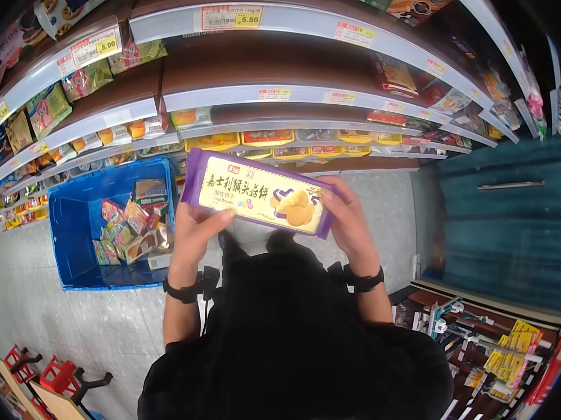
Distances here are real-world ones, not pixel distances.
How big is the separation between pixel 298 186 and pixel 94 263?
40.91 inches

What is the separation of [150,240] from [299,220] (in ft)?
2.313

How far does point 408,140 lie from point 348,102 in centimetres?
62.3

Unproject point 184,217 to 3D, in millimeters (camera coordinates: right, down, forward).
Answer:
(-138, 10, 289)

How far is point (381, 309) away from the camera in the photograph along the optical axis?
35.9cm

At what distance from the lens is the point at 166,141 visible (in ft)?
1.628

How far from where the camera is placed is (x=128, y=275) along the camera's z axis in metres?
0.734

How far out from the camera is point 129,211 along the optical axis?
0.698 meters

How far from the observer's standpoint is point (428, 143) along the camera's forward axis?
906 millimetres

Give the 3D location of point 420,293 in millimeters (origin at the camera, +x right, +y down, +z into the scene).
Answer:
(1386, 802, 1670)

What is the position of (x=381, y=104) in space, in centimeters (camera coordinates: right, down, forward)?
(26.0, -27.2, 46.2)

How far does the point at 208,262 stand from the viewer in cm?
133.2

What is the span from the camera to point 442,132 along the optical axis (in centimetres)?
83.6

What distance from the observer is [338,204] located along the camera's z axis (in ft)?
0.960

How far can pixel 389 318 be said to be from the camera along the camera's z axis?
36.5cm

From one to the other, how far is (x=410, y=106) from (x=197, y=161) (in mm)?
578

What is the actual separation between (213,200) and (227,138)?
46.0 centimetres
